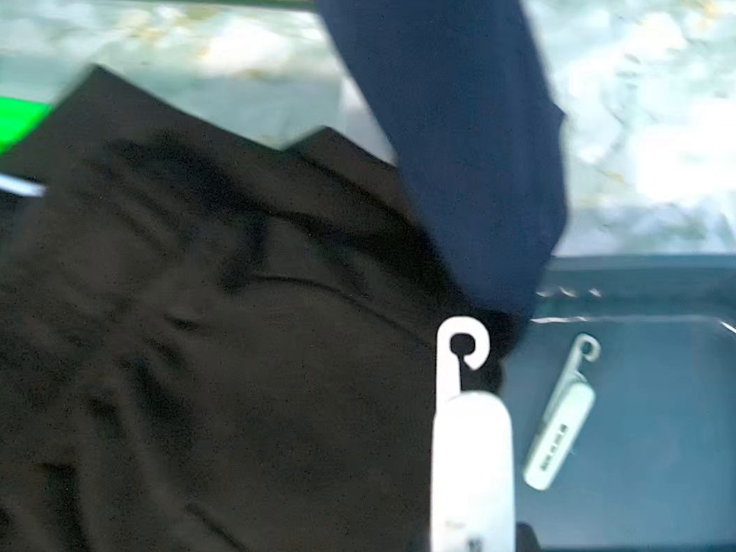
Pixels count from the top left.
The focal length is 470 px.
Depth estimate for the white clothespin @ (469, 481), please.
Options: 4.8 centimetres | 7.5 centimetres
7.5 centimetres
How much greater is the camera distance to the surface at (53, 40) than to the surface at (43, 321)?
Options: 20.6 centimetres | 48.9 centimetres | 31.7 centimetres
20.6 centimetres
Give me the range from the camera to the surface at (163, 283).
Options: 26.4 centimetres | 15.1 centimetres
15.1 centimetres
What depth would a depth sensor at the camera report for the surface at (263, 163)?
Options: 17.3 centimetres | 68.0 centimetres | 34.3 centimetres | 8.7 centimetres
17.3 centimetres
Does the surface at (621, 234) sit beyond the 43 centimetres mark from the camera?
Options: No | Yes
No
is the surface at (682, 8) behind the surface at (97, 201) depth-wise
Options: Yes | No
Yes
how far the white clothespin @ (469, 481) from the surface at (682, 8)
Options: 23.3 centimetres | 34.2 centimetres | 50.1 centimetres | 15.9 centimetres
34.2 centimetres
